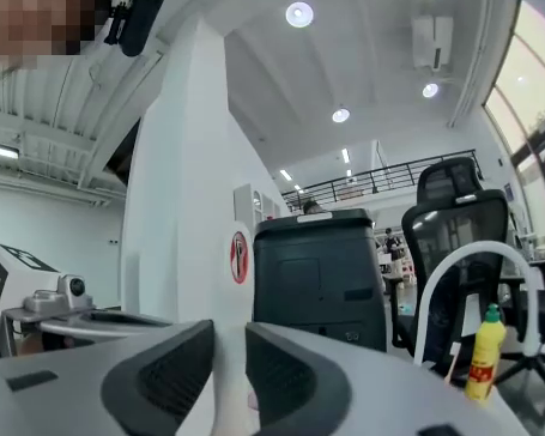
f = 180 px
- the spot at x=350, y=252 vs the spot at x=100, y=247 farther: the spot at x=100, y=247
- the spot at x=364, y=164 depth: 5.84 m
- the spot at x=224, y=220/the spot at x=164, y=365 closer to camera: the spot at x=164, y=365
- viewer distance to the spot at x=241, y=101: 4.23 m
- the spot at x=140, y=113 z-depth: 1.38 m
